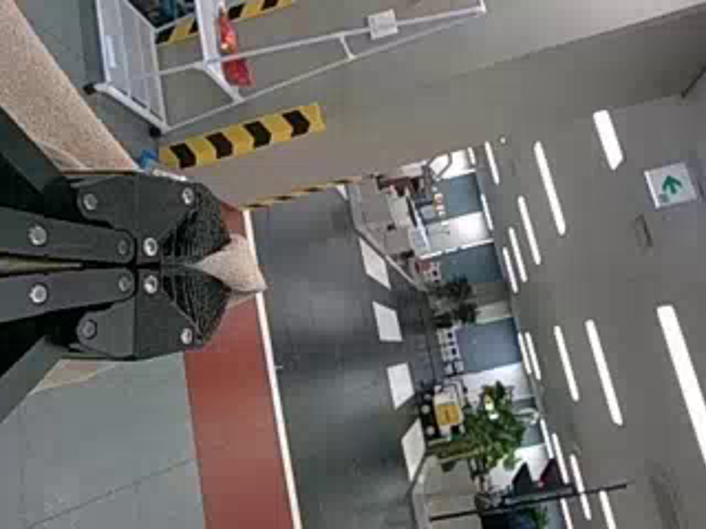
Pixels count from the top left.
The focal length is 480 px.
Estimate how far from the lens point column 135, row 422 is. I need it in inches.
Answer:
69.2 inches.
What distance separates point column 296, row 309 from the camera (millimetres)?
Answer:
3676 millimetres.
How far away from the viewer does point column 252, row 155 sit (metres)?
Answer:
2.401 metres.
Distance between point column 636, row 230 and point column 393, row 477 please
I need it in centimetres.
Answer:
363.9 centimetres.
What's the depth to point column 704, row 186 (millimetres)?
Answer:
2519 millimetres.
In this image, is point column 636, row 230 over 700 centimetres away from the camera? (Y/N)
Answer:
N.
